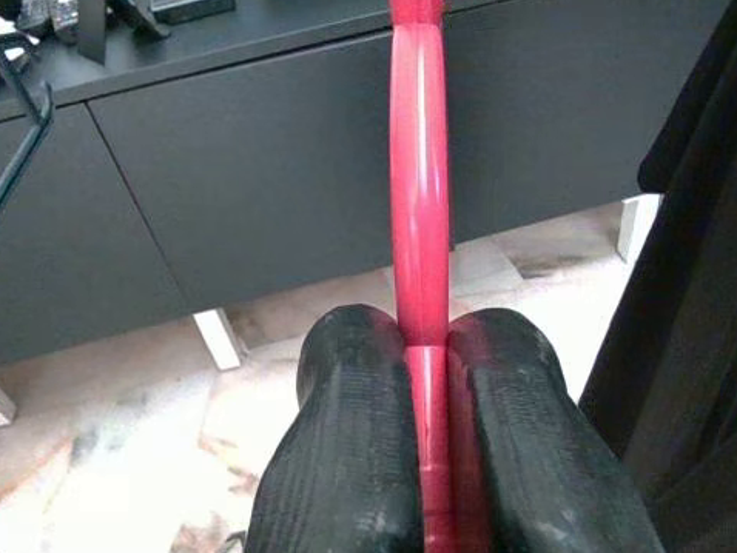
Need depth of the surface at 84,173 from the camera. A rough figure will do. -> 70 centimeters.
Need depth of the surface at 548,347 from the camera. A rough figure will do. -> 8 centimeters.
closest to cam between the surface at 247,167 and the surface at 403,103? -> The surface at 403,103.
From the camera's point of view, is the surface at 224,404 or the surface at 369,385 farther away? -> The surface at 224,404.
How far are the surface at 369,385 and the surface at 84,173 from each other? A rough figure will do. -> 71 centimeters.
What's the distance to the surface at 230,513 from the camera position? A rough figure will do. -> 88 centimeters.
